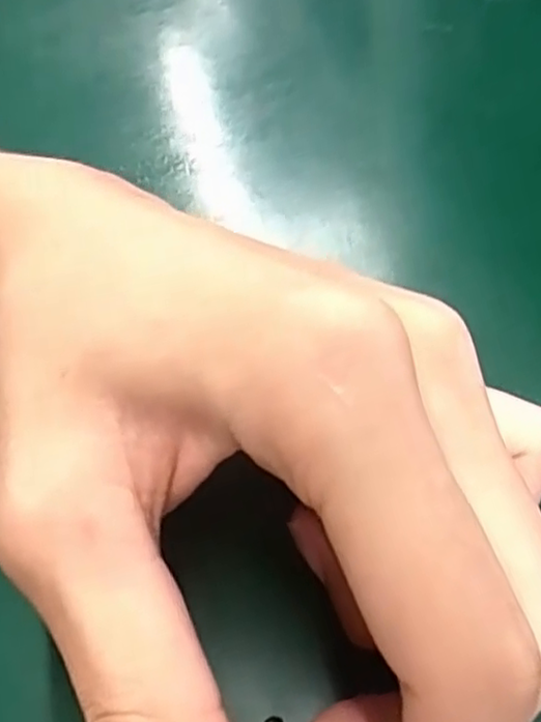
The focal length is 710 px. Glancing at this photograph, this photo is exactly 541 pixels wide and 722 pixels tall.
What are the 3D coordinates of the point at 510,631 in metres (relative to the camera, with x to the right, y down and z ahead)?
(0.031, 0.035, 0.092)

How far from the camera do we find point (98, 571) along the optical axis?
4.41 inches

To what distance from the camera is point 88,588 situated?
0.11 metres

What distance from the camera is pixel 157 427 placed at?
120mm

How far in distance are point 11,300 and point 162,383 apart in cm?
4.7

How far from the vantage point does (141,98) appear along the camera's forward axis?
0.33 metres

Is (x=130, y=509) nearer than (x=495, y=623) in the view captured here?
No

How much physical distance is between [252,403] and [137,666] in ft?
0.14

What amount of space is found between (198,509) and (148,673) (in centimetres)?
5.3

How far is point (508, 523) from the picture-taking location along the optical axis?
0.370ft

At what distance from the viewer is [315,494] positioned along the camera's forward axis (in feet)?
0.33

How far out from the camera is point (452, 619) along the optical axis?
0.09 metres

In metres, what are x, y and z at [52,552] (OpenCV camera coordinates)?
(-0.034, 0.030, 0.112)

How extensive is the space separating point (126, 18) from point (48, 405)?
0.948 feet

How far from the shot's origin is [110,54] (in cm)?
33.2

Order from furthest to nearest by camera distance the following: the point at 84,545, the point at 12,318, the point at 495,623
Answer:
the point at 12,318, the point at 84,545, the point at 495,623

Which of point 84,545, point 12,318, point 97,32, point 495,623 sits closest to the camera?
point 495,623

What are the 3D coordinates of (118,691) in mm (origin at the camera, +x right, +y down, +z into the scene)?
(-22, 48, 106)

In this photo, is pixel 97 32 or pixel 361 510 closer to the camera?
pixel 361 510

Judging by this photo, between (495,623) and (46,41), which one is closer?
(495,623)

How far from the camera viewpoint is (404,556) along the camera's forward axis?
0.10 m

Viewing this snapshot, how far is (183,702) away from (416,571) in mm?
39
